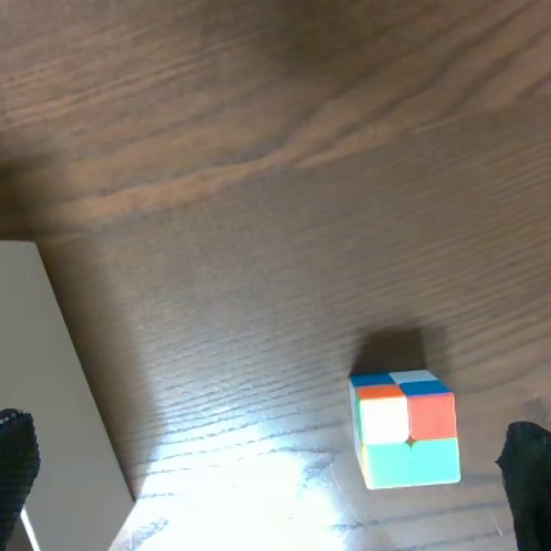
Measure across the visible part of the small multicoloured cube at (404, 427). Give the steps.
Real span: about 6.3 cm
Opposite edges: (400, 371), (409, 486)
Apparent span = sqrt((409 - 400)^2 + (486 - 371)^2) = 115 px
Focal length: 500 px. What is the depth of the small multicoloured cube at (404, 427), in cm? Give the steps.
Distance from the camera = focal length * real span / apparent span = 500 * 6.3 / 115 = 27.4 cm
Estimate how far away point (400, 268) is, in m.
0.31
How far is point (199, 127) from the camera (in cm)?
31.2
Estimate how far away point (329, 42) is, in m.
0.31
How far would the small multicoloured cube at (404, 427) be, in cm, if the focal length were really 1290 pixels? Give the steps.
Distance from the camera = focal length * real span / apparent span = 1290 * 6.3 / 115 = 70.7 cm
